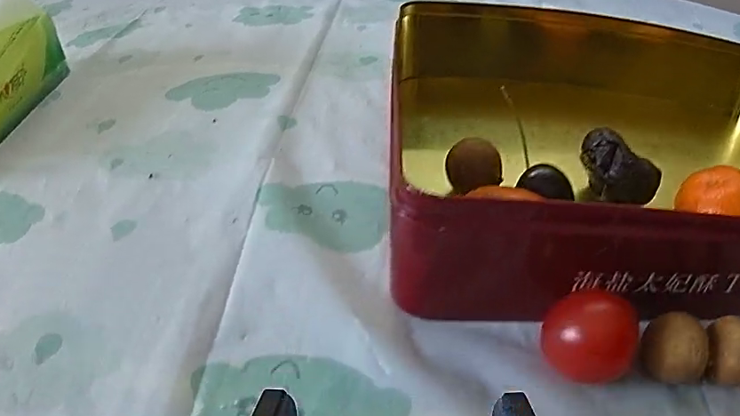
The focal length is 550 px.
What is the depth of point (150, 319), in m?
0.183
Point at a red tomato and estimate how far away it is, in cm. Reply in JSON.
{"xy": [592, 328], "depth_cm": 15.3}
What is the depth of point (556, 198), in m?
0.200
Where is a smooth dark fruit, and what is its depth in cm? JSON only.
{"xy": [474, 164], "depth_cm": 21.8}
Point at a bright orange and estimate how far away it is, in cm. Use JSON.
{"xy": [721, 188], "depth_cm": 19.0}
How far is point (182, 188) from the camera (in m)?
0.235
